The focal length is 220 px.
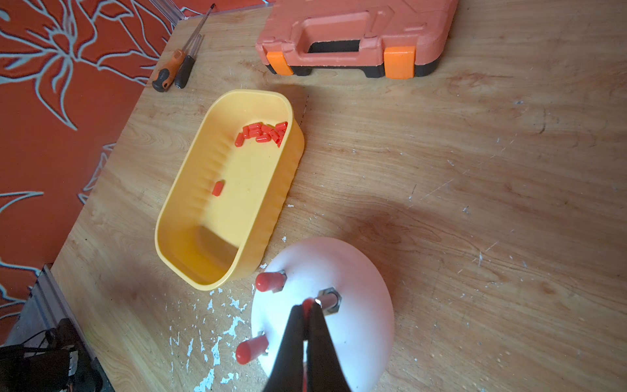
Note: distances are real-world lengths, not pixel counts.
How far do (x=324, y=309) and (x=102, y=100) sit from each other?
2.573 feet

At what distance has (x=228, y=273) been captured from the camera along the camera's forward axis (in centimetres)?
23.9

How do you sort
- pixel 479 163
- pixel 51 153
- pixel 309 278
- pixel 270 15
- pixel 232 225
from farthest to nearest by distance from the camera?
pixel 51 153, pixel 270 15, pixel 232 225, pixel 479 163, pixel 309 278

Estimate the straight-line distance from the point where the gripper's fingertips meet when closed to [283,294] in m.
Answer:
0.063

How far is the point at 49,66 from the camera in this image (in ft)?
1.646

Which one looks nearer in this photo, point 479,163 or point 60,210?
point 479,163

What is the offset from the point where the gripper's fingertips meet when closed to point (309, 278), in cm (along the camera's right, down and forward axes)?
(0.1, 0.5, 5.5)

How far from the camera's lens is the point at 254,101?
32.8cm

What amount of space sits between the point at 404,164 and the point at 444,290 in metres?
0.130

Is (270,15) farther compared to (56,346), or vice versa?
(56,346)

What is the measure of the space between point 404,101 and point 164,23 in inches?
30.03

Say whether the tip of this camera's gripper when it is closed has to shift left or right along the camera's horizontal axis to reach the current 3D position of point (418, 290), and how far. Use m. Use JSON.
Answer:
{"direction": "right", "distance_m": 0.111}

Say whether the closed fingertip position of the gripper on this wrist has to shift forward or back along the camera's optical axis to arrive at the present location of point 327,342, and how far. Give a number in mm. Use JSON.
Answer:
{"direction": "back", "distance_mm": 24}

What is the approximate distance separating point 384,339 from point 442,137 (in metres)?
0.211

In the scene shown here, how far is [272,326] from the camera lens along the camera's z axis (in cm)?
14.9

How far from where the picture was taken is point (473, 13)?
27.9 cm

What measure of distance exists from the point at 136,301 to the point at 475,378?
0.488m

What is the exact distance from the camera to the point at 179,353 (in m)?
0.317

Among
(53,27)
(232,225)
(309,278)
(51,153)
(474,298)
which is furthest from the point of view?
(51,153)

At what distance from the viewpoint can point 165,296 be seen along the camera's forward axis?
1.184ft

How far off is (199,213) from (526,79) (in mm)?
455

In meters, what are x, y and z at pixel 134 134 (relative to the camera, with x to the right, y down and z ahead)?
(-0.447, -0.136, 0.567)

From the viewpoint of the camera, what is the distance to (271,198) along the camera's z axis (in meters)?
0.270

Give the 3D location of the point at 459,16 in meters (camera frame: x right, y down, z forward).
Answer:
(0.200, -0.212, 0.285)

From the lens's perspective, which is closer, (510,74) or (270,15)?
(510,74)

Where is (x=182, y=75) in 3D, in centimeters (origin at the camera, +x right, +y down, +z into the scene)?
(-29.4, -25.4, 51.7)

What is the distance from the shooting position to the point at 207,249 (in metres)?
0.344
